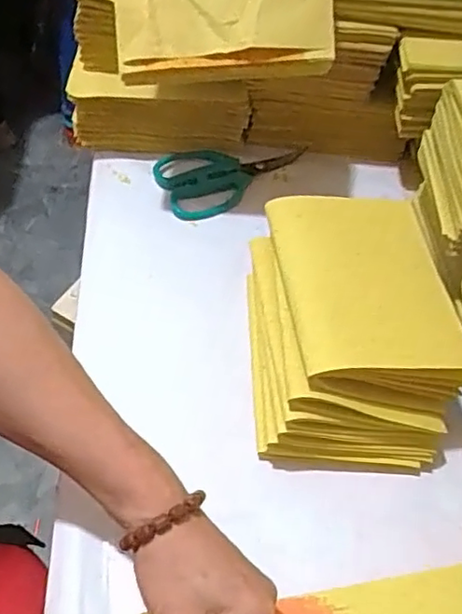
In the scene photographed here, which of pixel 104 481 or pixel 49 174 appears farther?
pixel 49 174

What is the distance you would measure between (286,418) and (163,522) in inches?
4.51

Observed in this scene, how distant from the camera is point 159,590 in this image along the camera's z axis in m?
0.304

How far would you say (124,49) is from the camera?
1.506 feet

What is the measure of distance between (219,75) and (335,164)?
0.211 meters

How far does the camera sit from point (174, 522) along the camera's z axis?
1.025ft

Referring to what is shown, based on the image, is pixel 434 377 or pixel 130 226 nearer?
pixel 434 377

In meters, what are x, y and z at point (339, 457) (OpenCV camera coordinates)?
(0.074, 0.103, 0.426)

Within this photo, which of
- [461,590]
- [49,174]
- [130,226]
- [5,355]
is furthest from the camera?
[49,174]

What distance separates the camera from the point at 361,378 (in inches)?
15.00

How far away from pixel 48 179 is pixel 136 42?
157.7 centimetres

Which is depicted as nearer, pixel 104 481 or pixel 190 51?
pixel 104 481

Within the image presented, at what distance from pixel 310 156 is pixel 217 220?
0.471ft

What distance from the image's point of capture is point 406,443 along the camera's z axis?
1.390 ft

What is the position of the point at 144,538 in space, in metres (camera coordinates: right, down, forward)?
(-0.043, 0.115, 0.309)

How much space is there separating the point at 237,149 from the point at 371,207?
0.215 meters

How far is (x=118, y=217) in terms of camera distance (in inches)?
23.38

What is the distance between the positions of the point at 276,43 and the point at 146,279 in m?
0.244

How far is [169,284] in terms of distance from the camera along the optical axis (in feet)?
1.918

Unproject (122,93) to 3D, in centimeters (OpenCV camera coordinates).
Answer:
(-9.9, -19.5, 56.4)

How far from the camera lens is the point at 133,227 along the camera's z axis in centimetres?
58.8

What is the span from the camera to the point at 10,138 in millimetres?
1935

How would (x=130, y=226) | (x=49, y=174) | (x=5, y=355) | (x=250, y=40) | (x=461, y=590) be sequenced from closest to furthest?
(x=5, y=355), (x=461, y=590), (x=250, y=40), (x=130, y=226), (x=49, y=174)
